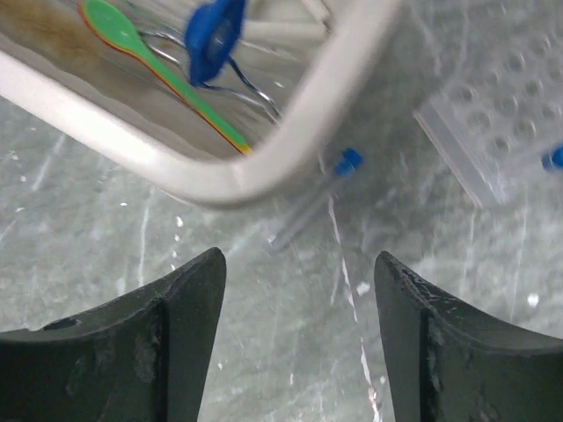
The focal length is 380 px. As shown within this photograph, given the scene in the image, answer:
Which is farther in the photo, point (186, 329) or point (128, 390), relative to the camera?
point (186, 329)

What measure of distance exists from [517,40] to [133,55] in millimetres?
251

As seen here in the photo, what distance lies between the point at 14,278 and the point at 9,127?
4.04 inches

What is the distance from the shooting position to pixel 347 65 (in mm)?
108

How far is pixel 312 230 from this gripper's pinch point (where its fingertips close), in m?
0.102

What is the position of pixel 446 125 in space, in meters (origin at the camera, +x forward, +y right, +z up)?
(0.239, 0.108, 0.056)

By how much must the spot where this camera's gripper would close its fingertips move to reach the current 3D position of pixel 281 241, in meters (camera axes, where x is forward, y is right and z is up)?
(0.102, -0.007, -0.002)

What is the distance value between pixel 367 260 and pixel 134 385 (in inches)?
7.40

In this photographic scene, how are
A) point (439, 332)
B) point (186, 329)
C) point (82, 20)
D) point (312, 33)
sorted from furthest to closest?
1. point (312, 33)
2. point (82, 20)
3. point (186, 329)
4. point (439, 332)

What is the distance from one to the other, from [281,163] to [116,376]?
64 mm

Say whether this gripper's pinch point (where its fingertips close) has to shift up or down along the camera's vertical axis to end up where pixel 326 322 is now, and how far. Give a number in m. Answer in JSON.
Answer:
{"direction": "down", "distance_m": 0.054}

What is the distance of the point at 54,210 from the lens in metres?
0.267

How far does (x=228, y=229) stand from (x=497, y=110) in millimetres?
196

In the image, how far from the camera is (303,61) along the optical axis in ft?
0.833

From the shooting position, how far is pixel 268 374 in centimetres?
24.6

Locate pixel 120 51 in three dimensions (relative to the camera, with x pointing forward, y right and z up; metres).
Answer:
(0.232, -0.094, 0.094)

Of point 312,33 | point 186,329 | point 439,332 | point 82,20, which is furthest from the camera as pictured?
point 312,33

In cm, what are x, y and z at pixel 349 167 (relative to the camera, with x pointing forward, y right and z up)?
(24.3, 4.4, 2.8)

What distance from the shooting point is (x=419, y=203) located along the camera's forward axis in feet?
0.803

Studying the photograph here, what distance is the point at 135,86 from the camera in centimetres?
23.6

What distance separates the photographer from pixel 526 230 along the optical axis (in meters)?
0.237

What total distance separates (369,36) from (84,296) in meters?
0.242

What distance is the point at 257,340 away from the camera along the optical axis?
0.815 ft

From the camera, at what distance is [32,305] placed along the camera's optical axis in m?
0.263

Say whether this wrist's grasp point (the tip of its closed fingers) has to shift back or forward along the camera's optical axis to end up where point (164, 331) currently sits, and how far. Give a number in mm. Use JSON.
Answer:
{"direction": "back", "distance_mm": 56}

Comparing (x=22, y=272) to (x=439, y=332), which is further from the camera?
(x=22, y=272)

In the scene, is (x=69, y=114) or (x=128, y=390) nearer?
(x=128, y=390)
